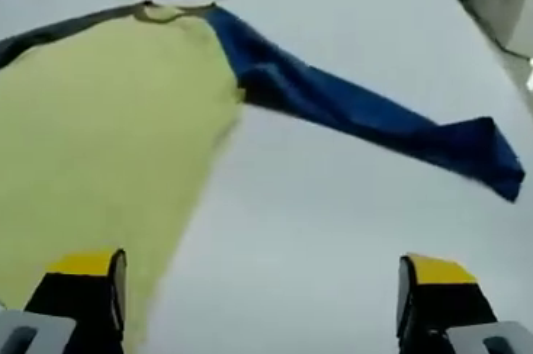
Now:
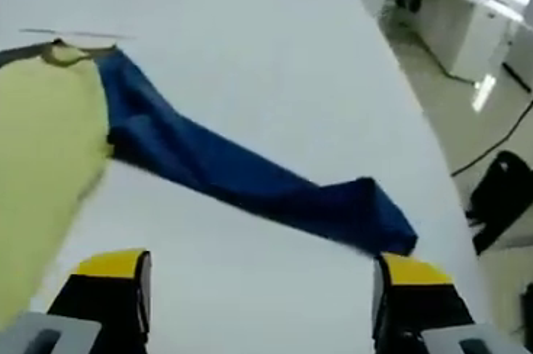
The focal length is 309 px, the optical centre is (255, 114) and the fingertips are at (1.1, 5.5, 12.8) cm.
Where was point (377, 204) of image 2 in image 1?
[495, 141]
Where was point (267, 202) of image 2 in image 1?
[402, 139]
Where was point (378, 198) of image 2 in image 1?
[496, 135]
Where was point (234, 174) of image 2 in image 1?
[369, 115]
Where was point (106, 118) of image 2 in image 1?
[228, 66]
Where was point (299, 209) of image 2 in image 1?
[430, 146]
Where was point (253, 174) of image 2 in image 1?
[385, 115]
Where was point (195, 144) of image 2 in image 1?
[327, 88]
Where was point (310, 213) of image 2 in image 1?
[439, 150]
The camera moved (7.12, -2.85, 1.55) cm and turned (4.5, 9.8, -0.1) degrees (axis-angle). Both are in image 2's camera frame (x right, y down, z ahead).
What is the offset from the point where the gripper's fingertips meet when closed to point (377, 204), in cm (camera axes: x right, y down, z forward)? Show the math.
In image 1: (495, 141)
Lens distortion: too large to triangulate
Depth ≈ 21.2 cm
Right of the camera ≈ 9.1 cm
Down from the camera ≈ 6.8 cm
Offset = (right, down, depth) - fingertips = (9.1, 6.8, 21.2) - (1.1, 5.5, 12.8) = (8.0, 1.3, 8.4) cm
Between the fingers? no
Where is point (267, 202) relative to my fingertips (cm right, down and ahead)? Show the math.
In image 1: (402, 139)
Lens distortion: too large to triangulate
Depth ≈ 23.3 cm
Right of the camera ≈ 1.0 cm
Down from the camera ≈ 6.9 cm
Offset = (right, down, depth) - fingertips = (1.0, 6.9, 23.3) - (1.1, 5.5, 12.8) = (-0.1, 1.4, 10.5) cm
Between the fingers? no
